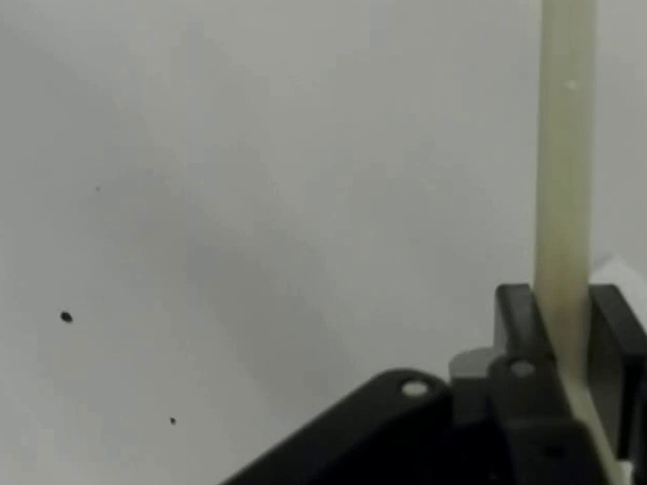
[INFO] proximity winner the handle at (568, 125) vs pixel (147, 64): The handle at (568, 125).
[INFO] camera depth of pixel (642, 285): 10.7 inches.
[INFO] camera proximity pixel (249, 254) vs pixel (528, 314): Pixel (528, 314).
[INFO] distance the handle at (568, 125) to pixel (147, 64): 9.7 inches.
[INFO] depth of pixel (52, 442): 15.0 inches.
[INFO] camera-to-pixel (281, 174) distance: 13.0 inches.
